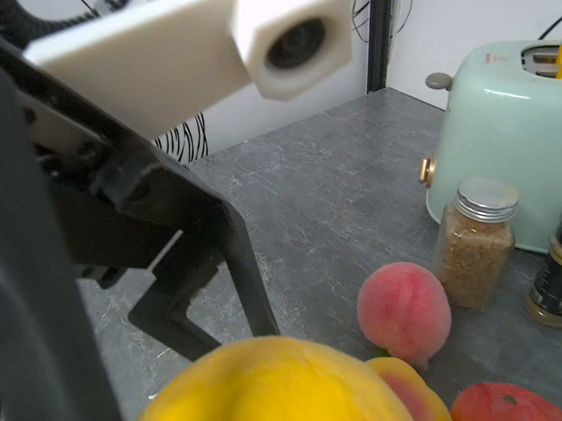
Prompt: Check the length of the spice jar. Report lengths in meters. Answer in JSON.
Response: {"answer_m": 0.115}

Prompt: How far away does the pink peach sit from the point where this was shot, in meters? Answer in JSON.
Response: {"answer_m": 0.258}

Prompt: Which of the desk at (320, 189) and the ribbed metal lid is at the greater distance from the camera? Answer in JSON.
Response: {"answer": "desk"}

